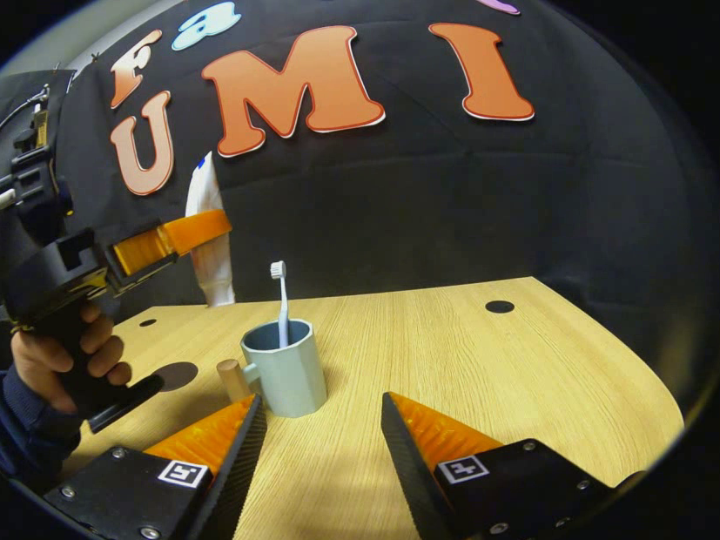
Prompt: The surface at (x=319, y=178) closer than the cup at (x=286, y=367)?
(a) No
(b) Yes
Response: (a) No

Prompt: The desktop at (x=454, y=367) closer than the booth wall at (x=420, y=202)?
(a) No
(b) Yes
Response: (b) Yes

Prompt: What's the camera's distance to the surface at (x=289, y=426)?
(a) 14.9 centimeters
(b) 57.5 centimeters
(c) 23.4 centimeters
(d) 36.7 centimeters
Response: (c) 23.4 centimeters

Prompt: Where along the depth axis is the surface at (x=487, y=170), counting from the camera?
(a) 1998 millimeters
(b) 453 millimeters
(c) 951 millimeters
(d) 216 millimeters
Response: (b) 453 millimeters

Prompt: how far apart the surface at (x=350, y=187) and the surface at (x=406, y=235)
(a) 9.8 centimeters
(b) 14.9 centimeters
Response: (b) 14.9 centimeters

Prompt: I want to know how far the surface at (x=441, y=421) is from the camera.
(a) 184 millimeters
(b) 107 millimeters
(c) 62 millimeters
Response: (b) 107 millimeters

